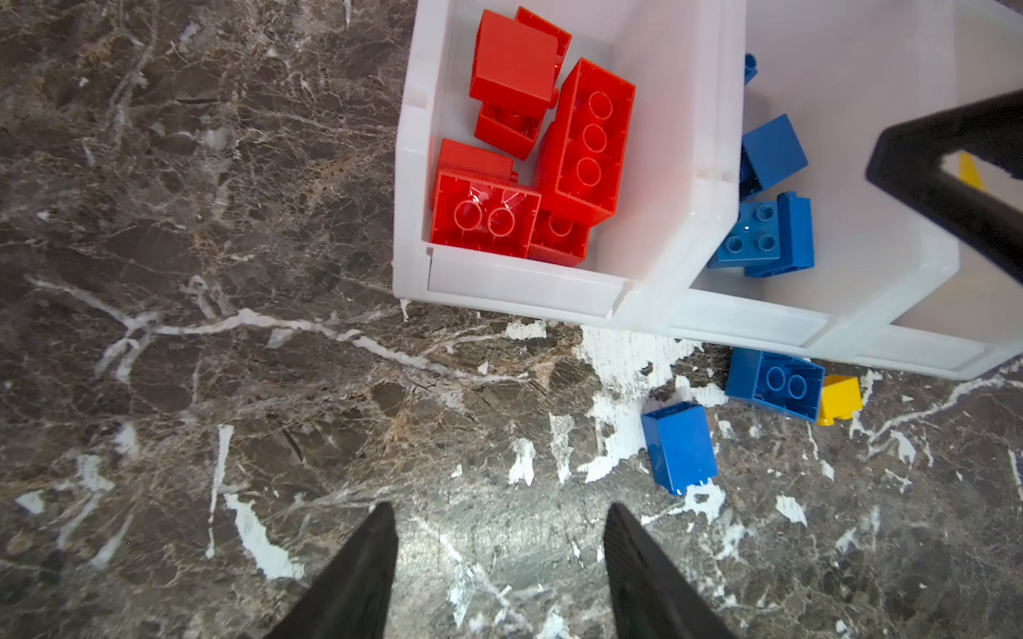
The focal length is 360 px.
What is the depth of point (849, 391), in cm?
22.8
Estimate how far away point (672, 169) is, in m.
0.153
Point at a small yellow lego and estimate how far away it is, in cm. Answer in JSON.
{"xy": [839, 398], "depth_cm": 22.7}
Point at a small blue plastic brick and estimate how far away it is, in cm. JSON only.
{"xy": [676, 429], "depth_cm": 20.1}
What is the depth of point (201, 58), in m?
0.179
